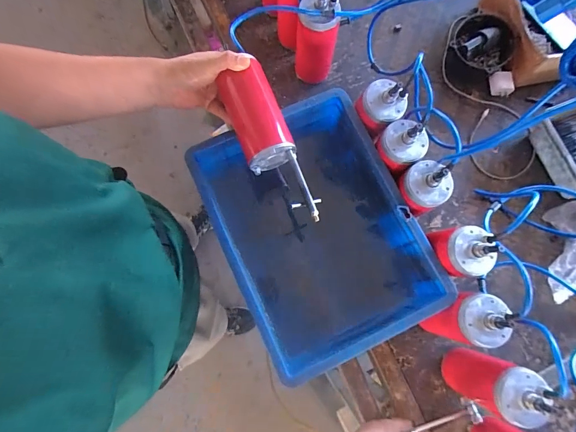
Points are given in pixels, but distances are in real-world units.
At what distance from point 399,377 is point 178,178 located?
4.111 feet

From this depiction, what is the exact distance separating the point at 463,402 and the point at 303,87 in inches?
26.94

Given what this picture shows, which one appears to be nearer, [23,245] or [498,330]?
[23,245]

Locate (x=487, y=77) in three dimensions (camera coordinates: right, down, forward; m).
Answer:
(0.430, -0.298, 0.716)

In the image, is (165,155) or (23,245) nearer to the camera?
(23,245)

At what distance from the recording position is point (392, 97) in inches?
21.03

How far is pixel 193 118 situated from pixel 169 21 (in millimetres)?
575

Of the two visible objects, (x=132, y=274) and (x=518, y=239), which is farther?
(x=518, y=239)

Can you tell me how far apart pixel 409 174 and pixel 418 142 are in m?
0.056

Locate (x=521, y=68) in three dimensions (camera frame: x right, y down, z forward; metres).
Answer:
(0.489, -0.309, 0.698)

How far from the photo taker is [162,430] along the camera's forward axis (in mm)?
1242

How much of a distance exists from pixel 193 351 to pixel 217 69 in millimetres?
472

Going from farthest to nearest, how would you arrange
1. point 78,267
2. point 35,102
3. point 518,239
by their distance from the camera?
point 518,239 > point 35,102 > point 78,267

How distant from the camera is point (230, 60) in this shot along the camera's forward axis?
1.549 ft

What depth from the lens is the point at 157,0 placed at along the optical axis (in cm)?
159.1

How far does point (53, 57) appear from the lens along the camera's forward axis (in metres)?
0.424

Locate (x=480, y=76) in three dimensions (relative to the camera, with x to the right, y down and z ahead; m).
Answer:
(0.415, -0.300, 0.718)

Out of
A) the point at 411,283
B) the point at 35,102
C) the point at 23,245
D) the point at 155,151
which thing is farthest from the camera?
the point at 155,151

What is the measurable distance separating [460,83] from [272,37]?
429 millimetres

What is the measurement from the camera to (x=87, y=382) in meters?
0.255

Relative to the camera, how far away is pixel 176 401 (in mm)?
1283

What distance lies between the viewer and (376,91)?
21.25 inches

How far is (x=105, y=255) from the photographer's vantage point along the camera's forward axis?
32.2 centimetres
